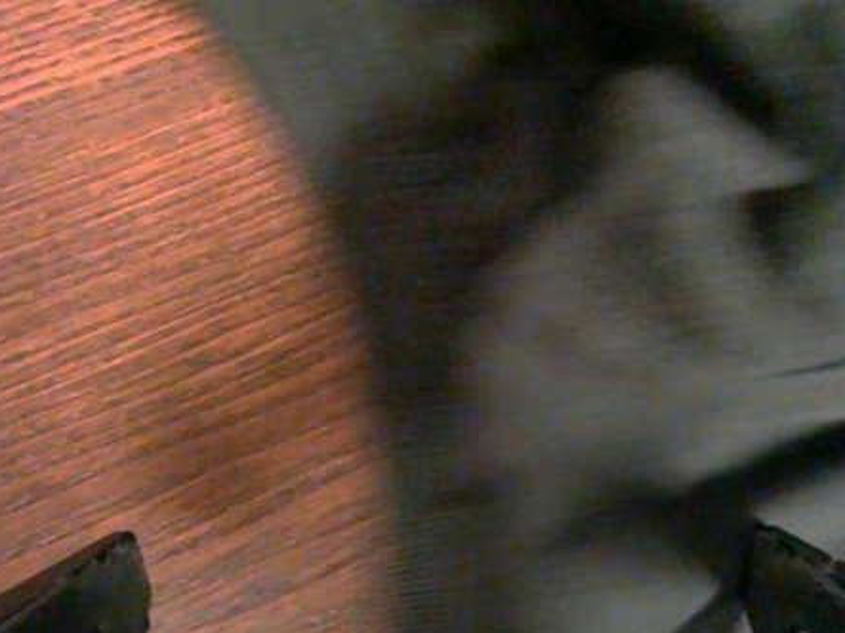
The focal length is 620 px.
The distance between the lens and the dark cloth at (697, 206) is 4.7 in.
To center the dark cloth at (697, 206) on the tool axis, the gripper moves 1.9 in to the right and 1.7 in up.
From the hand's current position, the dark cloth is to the right.
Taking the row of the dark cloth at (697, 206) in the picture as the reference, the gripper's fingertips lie below it.
